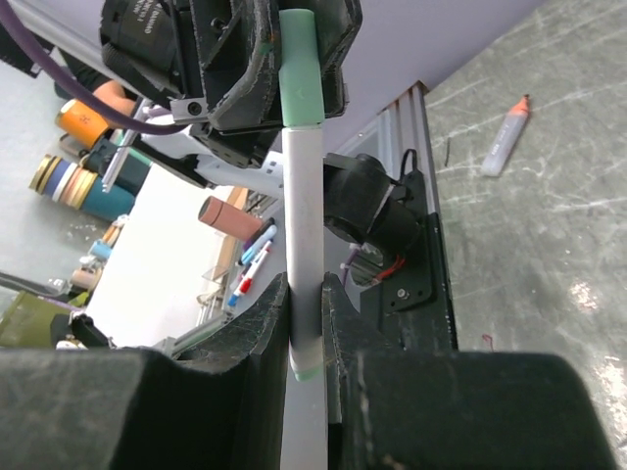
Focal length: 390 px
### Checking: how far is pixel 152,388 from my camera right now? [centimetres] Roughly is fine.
around 4 centimetres

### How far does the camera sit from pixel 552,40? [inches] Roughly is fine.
around 18 inches

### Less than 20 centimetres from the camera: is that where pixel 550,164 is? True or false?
false

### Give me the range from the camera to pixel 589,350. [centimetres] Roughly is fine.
around 29 centimetres

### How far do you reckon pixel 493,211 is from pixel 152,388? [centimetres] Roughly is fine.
around 43 centimetres

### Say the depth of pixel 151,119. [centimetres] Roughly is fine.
around 47 centimetres

